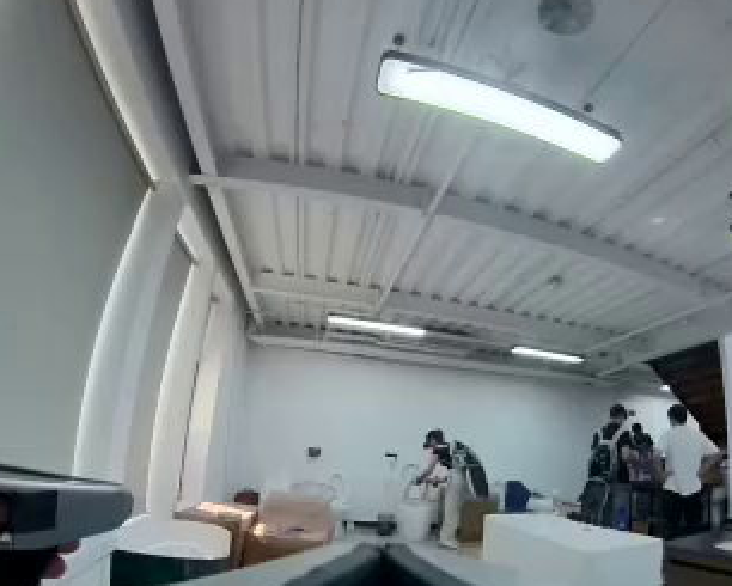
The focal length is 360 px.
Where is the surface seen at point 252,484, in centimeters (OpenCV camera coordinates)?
(-145.1, 232.3, 395.2)

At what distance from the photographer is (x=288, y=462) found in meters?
4.131

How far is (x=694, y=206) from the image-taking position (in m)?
1.965

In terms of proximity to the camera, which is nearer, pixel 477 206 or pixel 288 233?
pixel 477 206

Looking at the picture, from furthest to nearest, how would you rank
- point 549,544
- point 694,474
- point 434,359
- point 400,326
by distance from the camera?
point 434,359 → point 400,326 → point 694,474 → point 549,544

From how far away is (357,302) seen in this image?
3675 mm

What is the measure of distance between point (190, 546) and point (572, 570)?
2.195m

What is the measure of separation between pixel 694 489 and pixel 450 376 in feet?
10.669

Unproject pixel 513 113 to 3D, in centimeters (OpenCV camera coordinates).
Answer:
(60.8, -78.4, 144.6)

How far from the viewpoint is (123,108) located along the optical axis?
1538 millimetres

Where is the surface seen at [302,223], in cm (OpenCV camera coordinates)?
(-49.8, -55.3, 287.7)

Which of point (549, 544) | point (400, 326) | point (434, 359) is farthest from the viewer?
point (434, 359)

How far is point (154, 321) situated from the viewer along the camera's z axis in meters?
2.266

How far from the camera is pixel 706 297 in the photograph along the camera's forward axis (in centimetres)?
261.5

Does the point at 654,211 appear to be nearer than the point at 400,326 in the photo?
Yes

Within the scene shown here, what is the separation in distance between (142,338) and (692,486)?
4192 mm

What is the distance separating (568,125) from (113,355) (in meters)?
2.371

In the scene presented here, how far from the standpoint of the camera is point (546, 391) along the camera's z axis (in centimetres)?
498.9

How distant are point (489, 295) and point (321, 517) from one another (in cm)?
264.8

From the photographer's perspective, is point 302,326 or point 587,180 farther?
point 302,326

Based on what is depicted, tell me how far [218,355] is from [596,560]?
11.363ft

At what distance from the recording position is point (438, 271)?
3.331m

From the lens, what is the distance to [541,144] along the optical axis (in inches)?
74.32
